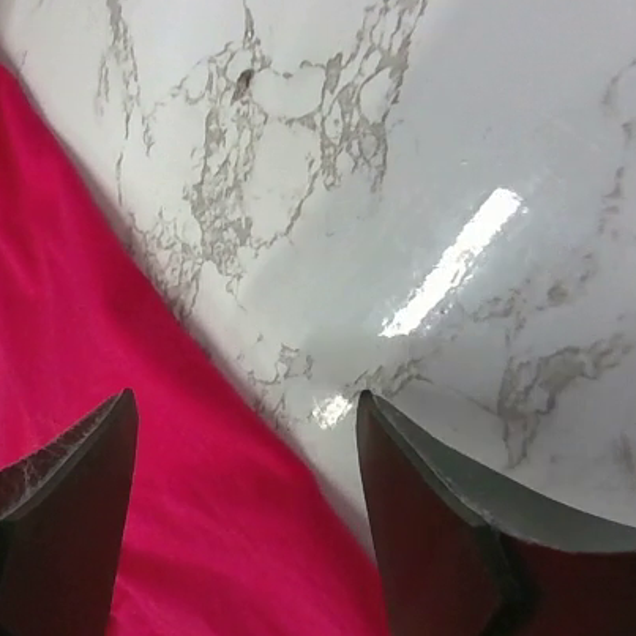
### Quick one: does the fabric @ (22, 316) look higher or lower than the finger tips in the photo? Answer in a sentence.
In the photo, the fabric @ (22, 316) appears higher than the finger tips.

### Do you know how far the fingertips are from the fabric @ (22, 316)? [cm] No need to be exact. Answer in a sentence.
The Euclidean distance from the gripper fingertips to the fabric @ (22, 316) is 12 cm.

